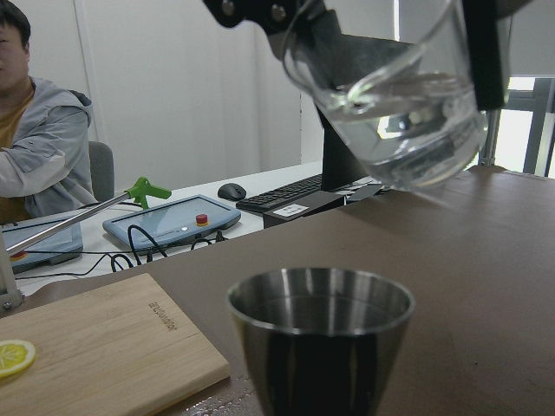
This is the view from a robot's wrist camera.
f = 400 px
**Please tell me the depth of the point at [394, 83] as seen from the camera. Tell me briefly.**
From the viewpoint of this photo, the point at [394, 83] is 17.0 cm away.

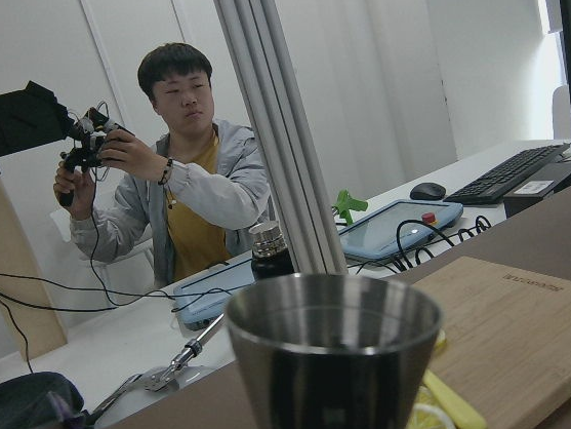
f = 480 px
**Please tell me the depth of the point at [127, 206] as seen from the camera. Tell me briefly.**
From the viewpoint of this photo, the point at [127, 206] is 148.6 cm away.

